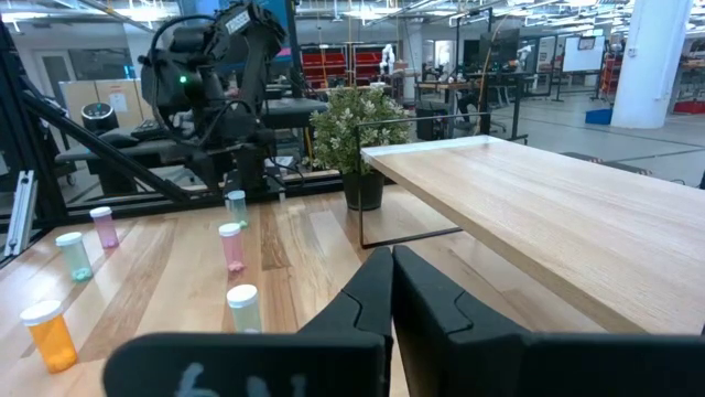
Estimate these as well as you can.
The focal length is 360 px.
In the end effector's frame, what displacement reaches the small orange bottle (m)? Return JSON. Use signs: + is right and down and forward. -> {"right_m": -0.293, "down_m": 0.150, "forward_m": 0.164}
